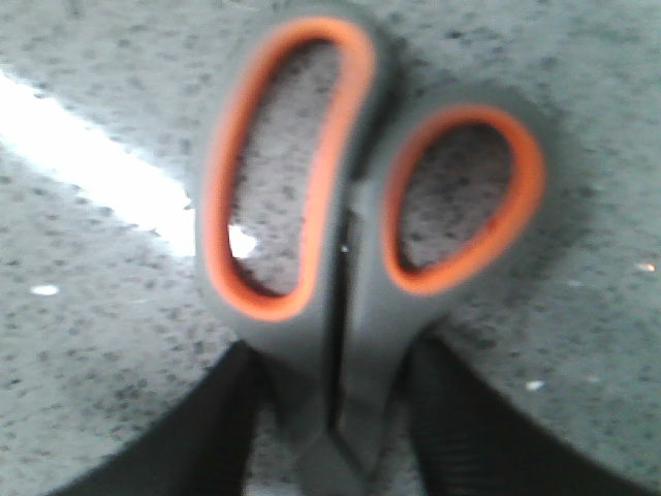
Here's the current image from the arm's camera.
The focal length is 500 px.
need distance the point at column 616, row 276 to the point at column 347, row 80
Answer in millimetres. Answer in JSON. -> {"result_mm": 80}
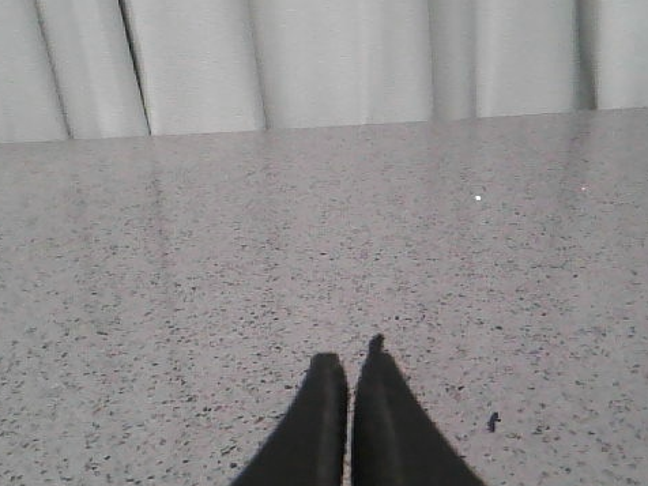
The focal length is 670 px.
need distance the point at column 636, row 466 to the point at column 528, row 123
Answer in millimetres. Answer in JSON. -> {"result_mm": 425}
